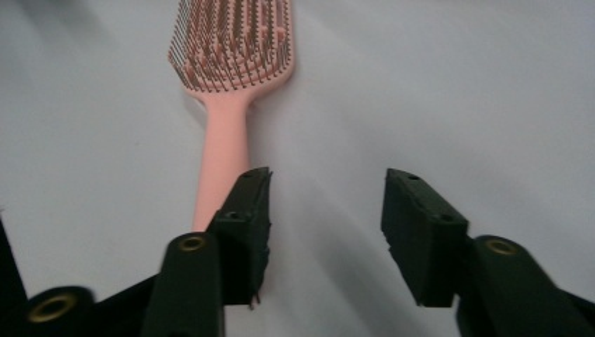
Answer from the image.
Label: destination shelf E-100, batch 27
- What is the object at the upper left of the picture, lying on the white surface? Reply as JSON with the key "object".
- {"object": "hairbrush"}
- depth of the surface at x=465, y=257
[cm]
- ~6.9 centimeters.
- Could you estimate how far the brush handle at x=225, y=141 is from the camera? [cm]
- ~14.5 centimeters.
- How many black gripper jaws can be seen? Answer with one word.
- Two
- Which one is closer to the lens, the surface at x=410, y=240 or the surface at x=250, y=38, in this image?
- The surface at x=410, y=240.
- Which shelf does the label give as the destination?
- Shelf E-100
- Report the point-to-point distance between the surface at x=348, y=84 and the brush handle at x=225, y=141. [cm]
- ~8.3 centimeters.
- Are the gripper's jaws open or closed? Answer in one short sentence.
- The gripper's jaws are open.
